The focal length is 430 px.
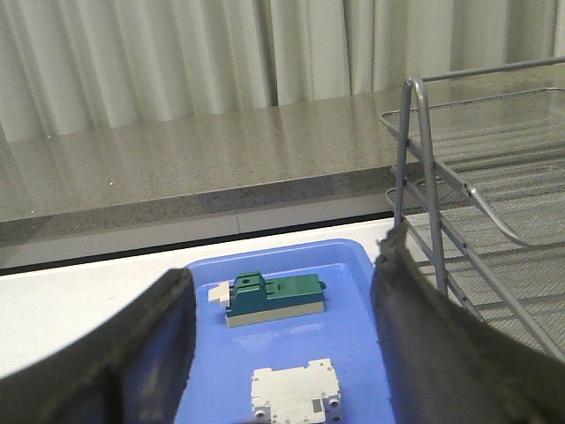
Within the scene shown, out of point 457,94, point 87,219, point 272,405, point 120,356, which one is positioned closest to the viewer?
point 120,356

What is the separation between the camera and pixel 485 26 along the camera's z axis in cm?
121.7

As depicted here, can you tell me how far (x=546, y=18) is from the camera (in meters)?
1.183

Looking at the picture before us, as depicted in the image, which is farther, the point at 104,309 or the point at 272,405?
the point at 104,309

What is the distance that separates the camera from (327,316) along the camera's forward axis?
1.689 ft

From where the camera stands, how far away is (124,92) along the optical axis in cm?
120.2

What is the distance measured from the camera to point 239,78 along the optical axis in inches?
47.99

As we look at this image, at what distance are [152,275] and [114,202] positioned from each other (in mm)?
137

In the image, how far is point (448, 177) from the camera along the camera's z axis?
39.6 cm

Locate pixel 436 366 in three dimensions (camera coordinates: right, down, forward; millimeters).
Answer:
(30, 34, 87)

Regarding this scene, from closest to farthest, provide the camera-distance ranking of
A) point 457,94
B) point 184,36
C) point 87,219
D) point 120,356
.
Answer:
point 120,356, point 87,219, point 457,94, point 184,36

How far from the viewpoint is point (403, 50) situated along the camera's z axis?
1247mm

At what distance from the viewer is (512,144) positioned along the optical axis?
1.837 ft

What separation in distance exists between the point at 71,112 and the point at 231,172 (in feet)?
2.265

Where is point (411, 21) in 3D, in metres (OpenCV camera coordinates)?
(0.358, -0.476, 1.215)

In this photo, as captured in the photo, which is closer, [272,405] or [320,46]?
[272,405]

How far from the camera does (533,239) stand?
33.2 centimetres

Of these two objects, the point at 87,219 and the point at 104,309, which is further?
the point at 87,219

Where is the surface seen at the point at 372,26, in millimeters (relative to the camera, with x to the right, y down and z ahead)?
(243, -449, 1181)

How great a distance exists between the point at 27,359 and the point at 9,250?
25.9cm

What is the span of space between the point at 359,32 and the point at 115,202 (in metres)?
0.809

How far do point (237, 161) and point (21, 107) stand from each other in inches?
29.58

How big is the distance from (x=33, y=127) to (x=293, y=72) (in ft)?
2.453
